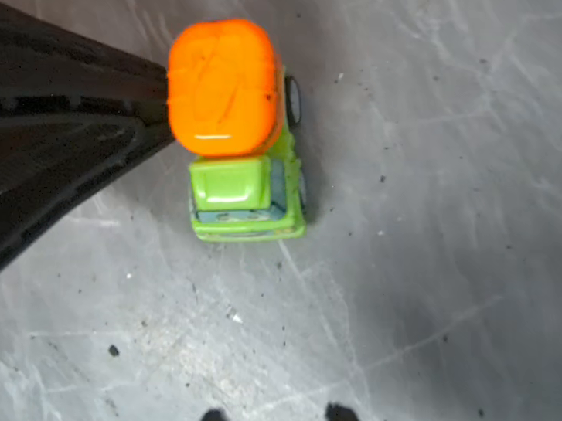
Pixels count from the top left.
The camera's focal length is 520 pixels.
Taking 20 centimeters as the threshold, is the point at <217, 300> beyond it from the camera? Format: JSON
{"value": false}
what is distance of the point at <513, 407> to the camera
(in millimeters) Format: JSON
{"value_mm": 135}
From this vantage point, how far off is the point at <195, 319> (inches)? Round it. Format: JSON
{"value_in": 6}
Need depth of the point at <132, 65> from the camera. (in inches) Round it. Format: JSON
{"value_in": 5}
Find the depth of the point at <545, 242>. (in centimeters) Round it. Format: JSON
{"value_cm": 13}
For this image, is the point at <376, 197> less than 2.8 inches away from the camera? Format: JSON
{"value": false}
